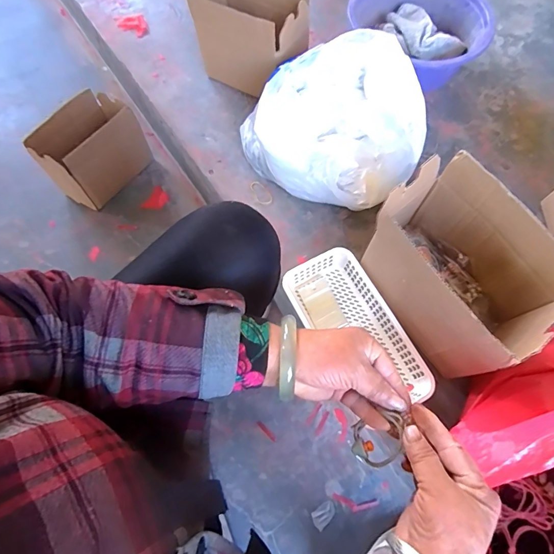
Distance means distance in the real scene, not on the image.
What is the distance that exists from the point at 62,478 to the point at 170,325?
13.7cm

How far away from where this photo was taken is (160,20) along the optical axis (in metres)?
0.90

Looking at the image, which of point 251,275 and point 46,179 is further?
point 46,179

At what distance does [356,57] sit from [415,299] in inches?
16.71

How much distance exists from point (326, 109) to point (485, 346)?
459 millimetres

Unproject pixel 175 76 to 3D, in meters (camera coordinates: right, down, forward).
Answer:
(-0.224, -0.446, 0.839)

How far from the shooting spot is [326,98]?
65.8 cm

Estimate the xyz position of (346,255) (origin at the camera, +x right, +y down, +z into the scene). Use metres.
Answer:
(0.117, -0.037, 0.638)

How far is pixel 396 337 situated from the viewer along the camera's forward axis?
0.61 metres

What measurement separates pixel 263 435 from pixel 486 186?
59.0 centimetres

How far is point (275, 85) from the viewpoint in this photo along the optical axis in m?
0.66

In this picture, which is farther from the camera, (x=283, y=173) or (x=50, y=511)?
(x=283, y=173)

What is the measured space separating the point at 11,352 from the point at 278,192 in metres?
0.55

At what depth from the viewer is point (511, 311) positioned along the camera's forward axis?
1.874ft

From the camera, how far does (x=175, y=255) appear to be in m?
0.40

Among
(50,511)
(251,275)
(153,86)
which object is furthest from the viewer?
(153,86)

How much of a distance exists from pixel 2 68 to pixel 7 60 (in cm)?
3.2

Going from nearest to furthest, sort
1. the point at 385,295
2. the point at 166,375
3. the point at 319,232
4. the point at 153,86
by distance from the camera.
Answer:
the point at 166,375, the point at 385,295, the point at 319,232, the point at 153,86

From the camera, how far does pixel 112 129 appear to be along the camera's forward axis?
2.596 feet

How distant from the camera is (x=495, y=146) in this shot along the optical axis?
0.76 metres

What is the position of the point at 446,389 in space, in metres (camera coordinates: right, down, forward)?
(0.267, 0.176, 0.602)

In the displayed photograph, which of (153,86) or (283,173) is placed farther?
(153,86)

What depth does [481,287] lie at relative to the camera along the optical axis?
1.982 ft
